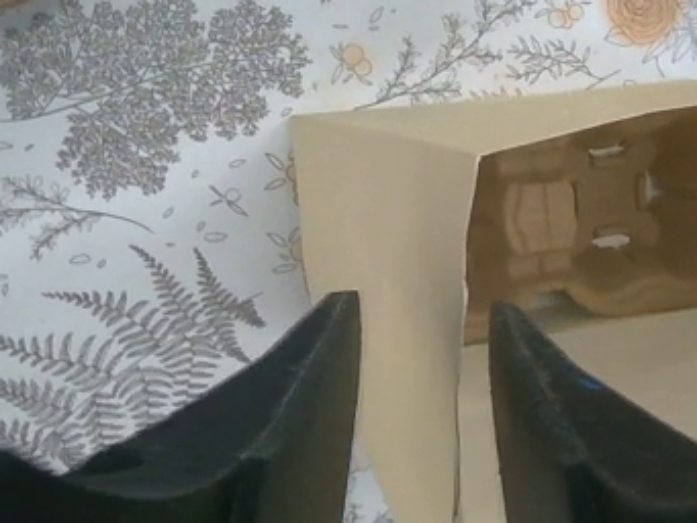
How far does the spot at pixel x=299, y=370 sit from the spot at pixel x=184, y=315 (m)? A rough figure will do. 0.29
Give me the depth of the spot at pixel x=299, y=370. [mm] 104
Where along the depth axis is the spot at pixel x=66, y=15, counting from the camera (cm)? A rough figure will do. 35
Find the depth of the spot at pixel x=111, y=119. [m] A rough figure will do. 0.36
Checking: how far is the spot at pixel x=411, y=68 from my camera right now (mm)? 380
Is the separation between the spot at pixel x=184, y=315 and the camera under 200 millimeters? no
